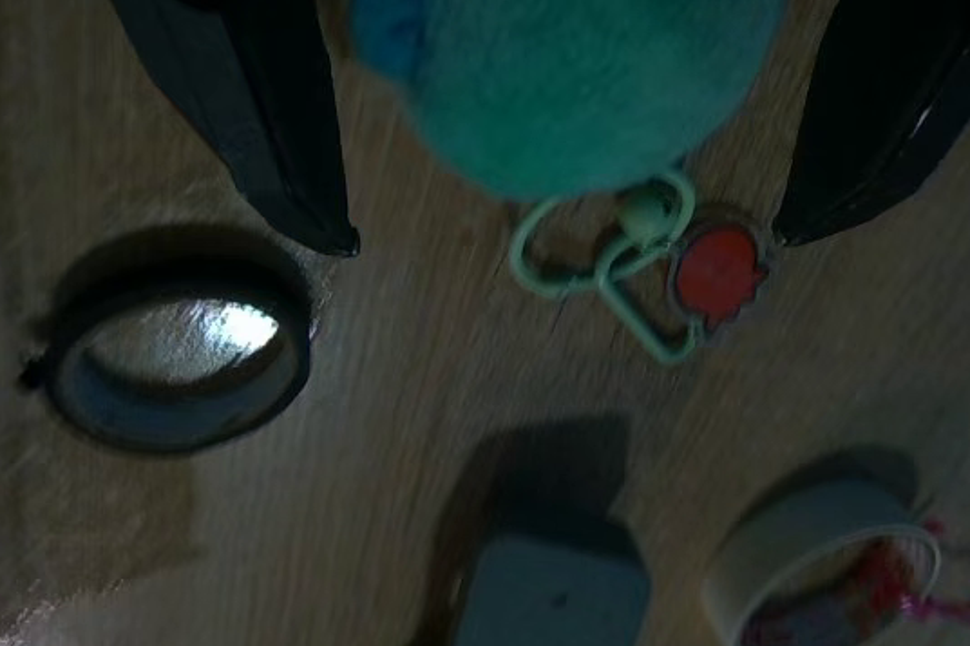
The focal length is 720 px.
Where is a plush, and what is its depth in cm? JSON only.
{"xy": [567, 33], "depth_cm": 10.3}
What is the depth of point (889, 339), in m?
0.237
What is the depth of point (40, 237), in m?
0.144
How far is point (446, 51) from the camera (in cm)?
10.9
